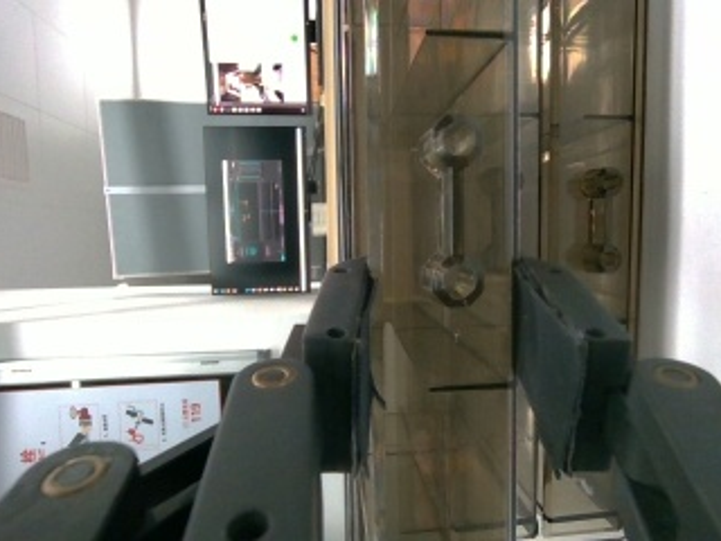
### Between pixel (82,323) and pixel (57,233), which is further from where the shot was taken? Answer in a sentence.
When pixel (57,233) and pixel (82,323) are compared by camera distance, the farther is pixel (57,233).

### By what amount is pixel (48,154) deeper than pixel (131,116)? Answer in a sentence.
The camera's distance to pixel (48,154) is greater than its distance to pixel (131,116) by 1.03m.

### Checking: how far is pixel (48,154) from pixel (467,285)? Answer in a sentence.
The real-world distance between pixel (48,154) and pixel (467,285) is approximately 3.38m.

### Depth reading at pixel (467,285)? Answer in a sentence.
Along the camera's viewing axis, pixel (467,285) is 0.09m out.

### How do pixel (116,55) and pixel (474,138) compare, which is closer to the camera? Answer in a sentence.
Comparing how far pixel (116,55) and pixel (474,138) are from the camera, the nearer is pixel (474,138).

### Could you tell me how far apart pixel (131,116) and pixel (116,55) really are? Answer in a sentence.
A straight line from pixel (131,116) to pixel (116,55) would be 1.80m long.

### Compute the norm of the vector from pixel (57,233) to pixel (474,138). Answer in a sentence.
distance from pixel (57,233) to pixel (474,138) is roughly 3.26m

